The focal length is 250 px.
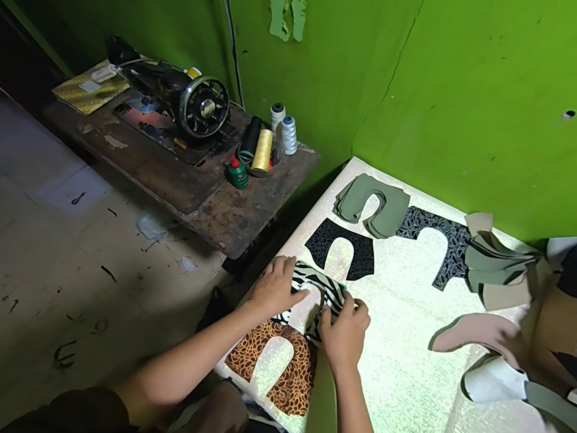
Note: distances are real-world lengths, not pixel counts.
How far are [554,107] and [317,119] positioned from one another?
0.469 m

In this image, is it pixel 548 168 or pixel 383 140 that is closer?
pixel 548 168

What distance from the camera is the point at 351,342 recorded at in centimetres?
43.2

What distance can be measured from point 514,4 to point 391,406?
645 mm

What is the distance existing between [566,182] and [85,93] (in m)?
1.263

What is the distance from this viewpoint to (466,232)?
59.9 cm

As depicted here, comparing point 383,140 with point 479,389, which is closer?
point 479,389

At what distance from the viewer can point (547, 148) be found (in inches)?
16.72

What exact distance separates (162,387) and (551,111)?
68.4 cm

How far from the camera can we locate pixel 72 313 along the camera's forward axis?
121.0 cm

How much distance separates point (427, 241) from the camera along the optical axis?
1.967 ft

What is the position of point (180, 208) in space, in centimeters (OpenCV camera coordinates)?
(-27.0, -2.0, 62.9)

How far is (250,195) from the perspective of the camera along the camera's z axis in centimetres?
67.4

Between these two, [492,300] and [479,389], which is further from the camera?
[492,300]

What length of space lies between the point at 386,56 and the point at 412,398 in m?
0.634

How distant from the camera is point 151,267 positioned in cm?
130.3

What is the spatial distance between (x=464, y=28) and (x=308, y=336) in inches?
22.72

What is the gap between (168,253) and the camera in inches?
52.61

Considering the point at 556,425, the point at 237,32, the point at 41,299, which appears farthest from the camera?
the point at 41,299

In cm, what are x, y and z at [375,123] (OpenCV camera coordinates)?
(20.4, -21.8, 59.3)

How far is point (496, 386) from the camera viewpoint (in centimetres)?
43.8

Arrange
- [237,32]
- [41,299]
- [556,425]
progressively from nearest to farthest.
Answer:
[556,425], [237,32], [41,299]

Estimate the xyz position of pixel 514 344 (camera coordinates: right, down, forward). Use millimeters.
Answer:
(447, 254, 503)
